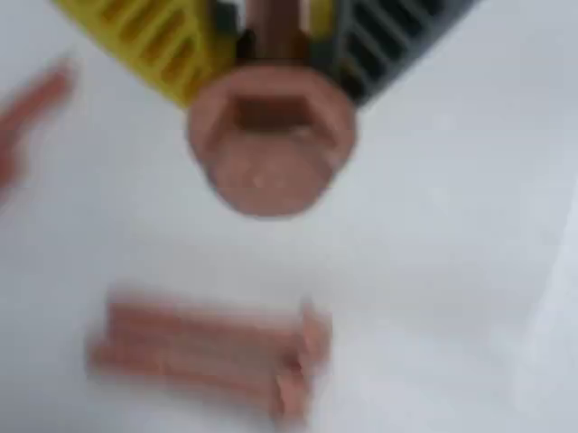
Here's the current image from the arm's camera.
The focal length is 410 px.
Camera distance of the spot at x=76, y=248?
27.4cm
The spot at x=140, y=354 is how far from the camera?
27.6cm
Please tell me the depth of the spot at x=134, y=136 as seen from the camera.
26.9cm
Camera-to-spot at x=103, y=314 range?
27.7cm
